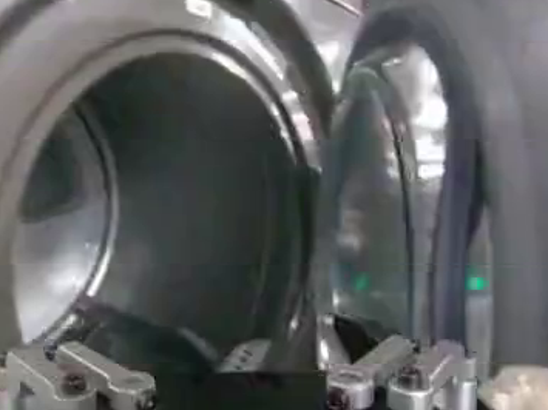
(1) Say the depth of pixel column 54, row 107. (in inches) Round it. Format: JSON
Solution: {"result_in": 16}
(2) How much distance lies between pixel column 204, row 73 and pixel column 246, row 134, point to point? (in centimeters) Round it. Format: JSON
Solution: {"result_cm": 10}
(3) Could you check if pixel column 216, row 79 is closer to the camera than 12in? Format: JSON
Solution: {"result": false}
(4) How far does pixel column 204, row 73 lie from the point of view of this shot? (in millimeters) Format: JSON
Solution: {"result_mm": 544}
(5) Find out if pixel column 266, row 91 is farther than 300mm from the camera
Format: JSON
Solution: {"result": true}
